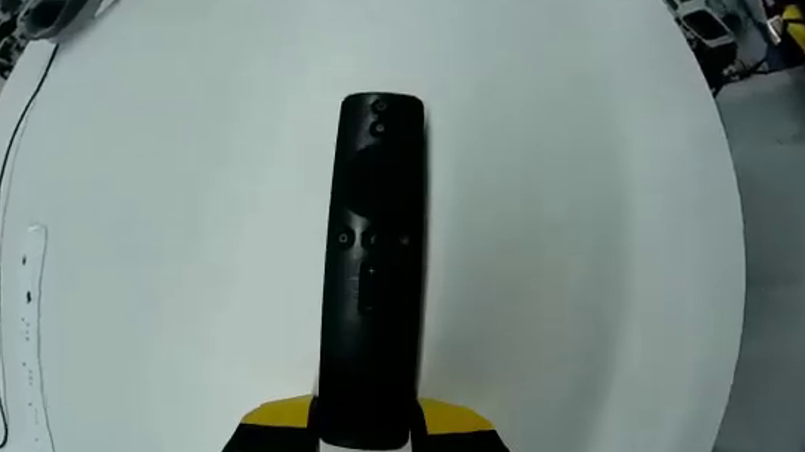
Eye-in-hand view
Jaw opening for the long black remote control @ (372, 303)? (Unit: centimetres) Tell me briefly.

Around 3.5 cm, I'd say.

